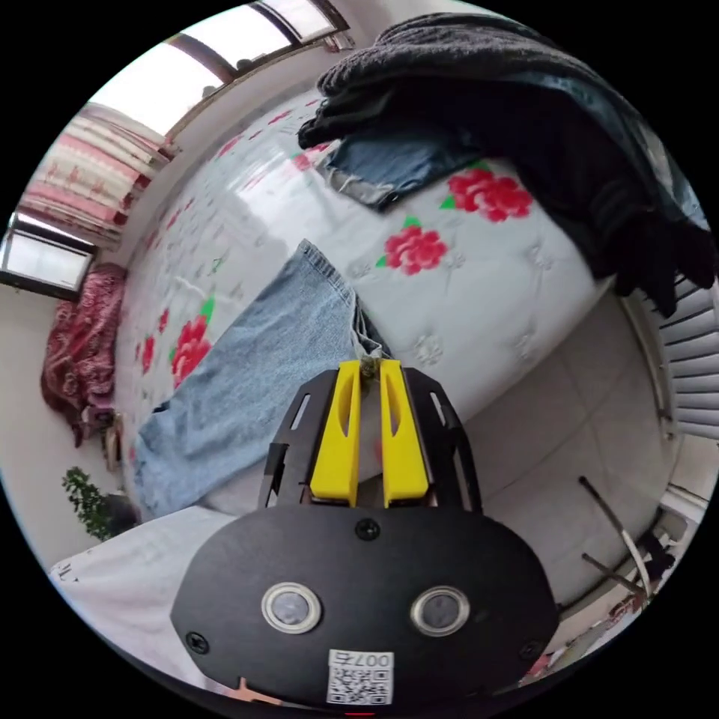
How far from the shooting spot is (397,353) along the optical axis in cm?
24.1

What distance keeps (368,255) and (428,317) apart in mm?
124

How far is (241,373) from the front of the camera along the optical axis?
321 millimetres

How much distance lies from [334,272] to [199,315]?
355mm

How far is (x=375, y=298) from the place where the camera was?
25.8cm

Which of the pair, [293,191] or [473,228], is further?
[293,191]

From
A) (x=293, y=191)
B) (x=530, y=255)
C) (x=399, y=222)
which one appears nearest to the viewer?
(x=530, y=255)

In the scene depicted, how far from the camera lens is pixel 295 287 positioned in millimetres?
303

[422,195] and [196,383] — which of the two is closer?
[422,195]

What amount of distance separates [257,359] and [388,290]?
0.735 feet

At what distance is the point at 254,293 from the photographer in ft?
1.095

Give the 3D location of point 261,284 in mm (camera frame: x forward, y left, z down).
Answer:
(330, 177, -146)

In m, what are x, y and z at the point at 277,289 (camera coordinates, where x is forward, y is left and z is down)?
(0.313, 0.136, -0.127)

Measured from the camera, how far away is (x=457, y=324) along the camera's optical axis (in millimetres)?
222

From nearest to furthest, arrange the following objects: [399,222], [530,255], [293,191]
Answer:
[530,255] < [399,222] < [293,191]

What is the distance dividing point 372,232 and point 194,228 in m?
0.727

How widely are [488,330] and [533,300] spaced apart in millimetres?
73

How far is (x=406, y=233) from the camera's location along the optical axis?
25.5cm

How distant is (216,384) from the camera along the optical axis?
0.338 metres

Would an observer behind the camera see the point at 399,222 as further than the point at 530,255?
Yes

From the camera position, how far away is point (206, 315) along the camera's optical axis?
384 mm

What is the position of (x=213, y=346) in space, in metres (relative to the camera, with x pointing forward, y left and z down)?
(0.347, 0.284, -0.041)

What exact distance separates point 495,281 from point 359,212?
9.05 inches
